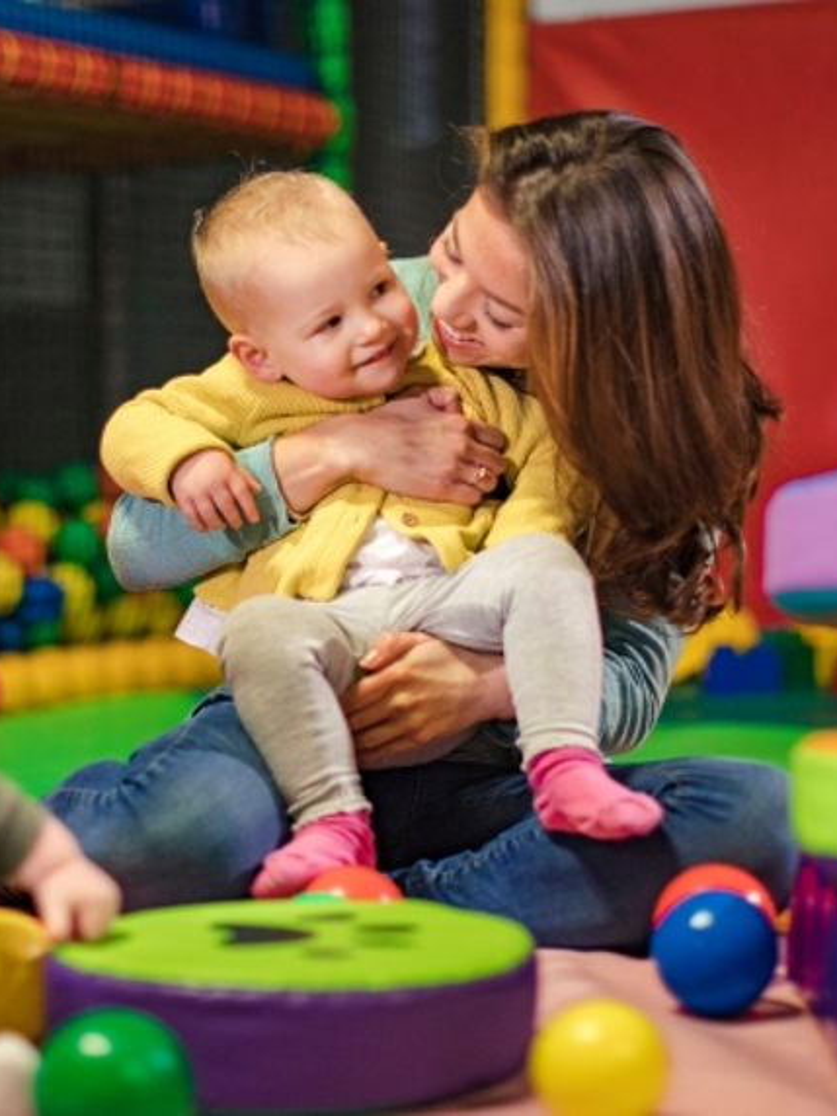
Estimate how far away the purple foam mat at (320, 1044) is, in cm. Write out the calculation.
Edge pixels: (49, 1026), (532, 1026)
Physical size ≈ 23.2 cm
Apparent size = 532 - 49 = 483 px
Focal length ≈ 2060 px
Distance from the camera = focal length * physical size / apparent size = 2060 * 23.2 / 483 = 98.9 cm
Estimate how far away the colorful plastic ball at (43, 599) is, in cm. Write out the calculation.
Edge pixels: (17, 607), (63, 607)
Physical size ≈ 6.6 cm
Apparent size = 63 - 17 = 46 px
Distance from the camera = focal length * physical size / apparent size = 2060 * 6.6 / 46 = 295.6 cm
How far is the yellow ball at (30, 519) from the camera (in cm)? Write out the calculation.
Edge pixels: (9, 507), (57, 530)
Physical size ≈ 7.7 cm
Apparent size = sqrt((57 - 9)^2 + (530 - 507)^2) = 53 px
Distance from the camera = focal length * physical size / apparent size = 2060 * 7.7 / 53 = 299.3 cm
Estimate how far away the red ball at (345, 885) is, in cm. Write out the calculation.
Edge pixels: (303, 891), (404, 896)
Physical size ≈ 6.4 cm
Apparent size = sqrt((404 - 303)^2 + (896 - 891)^2) = 101 px
Distance from the camera = focal length * physical size / apparent size = 2060 * 6.4 / 101 = 130.5 cm
